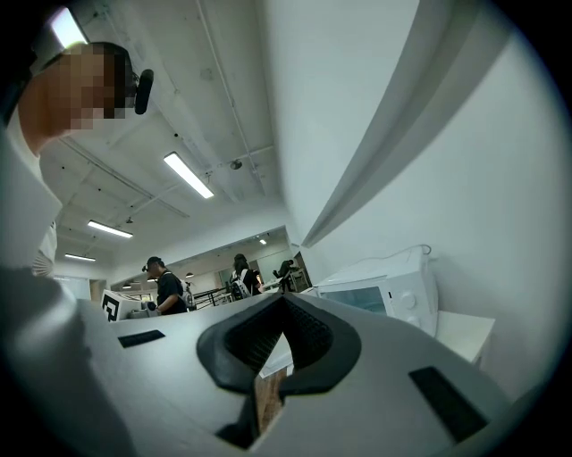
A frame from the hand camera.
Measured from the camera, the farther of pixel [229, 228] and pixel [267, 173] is pixel [229, 228].
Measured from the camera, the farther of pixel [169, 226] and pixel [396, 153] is pixel [169, 226].
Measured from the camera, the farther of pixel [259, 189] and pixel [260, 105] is pixel [259, 189].
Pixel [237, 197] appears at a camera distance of 3.5 m.
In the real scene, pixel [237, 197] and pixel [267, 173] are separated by 1.2 m, point to point.
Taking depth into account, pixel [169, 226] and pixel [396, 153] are 5.2 m apart.
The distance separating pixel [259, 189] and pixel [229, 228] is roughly 1.3 m.
